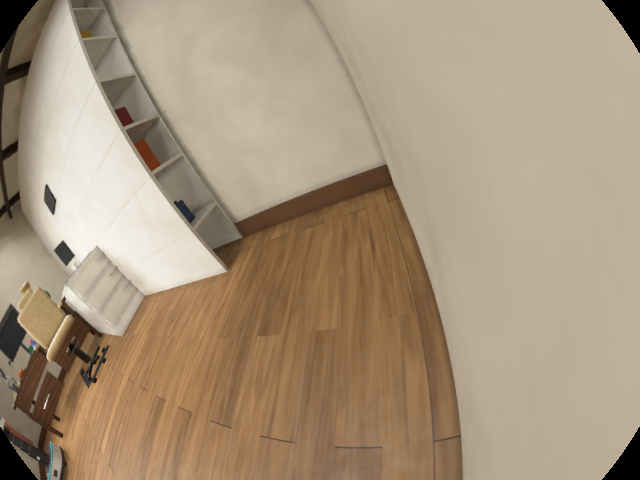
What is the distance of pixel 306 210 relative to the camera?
1.467m

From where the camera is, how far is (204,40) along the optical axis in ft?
2.598

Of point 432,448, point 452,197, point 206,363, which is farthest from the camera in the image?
point 206,363

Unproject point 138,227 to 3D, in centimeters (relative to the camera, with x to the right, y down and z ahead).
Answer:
(-129.1, -8.9, 121.9)

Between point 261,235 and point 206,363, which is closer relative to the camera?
point 206,363

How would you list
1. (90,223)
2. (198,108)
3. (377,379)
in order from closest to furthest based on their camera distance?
(377,379) → (198,108) → (90,223)

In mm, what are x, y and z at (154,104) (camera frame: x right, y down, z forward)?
(-1133, -928, 1029)

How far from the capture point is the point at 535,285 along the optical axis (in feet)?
0.256

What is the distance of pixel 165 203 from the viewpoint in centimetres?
107.2

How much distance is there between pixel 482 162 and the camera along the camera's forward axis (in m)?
0.112

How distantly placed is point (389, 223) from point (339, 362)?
2.213 feet

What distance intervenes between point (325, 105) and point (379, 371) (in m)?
1.227

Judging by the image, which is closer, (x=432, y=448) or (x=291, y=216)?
(x=432, y=448)

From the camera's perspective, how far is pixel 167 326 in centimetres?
122.1

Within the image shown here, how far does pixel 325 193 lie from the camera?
4.508 feet

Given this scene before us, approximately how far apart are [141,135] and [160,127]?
19.8 cm

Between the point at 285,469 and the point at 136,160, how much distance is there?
1.528 m

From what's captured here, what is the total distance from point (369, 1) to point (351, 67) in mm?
731

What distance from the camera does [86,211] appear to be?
1174 mm

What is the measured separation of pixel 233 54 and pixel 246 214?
1.098m

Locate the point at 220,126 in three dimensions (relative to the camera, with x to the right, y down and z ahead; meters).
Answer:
(-0.613, -0.699, 1.158)

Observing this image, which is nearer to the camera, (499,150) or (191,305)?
(499,150)

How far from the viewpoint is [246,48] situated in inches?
33.48
